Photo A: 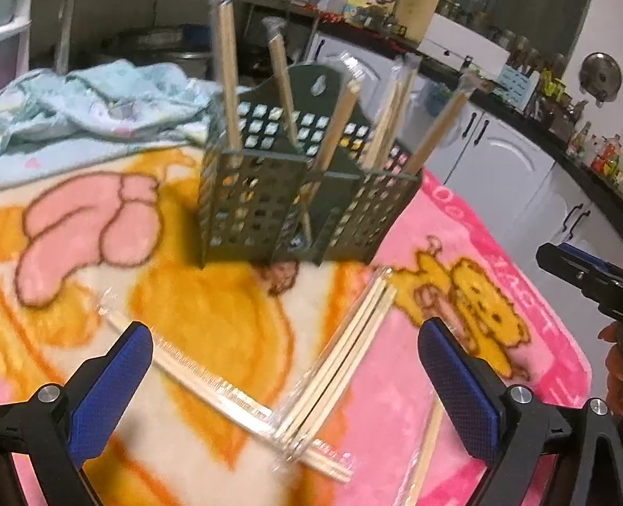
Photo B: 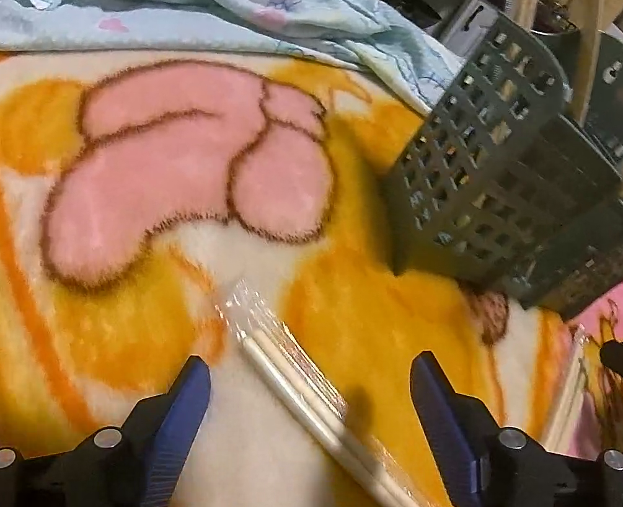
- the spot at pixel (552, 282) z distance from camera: 203 millimeters.
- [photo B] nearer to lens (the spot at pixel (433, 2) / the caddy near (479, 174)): The caddy near (479, 174).
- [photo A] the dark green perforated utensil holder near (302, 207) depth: 254 millimeters.
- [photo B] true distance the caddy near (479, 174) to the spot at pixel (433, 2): 1464 millimeters.
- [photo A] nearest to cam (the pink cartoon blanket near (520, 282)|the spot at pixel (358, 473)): The spot at pixel (358, 473).
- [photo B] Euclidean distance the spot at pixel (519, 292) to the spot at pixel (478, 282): 39 millimeters.
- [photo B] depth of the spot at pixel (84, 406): 93 millimeters.
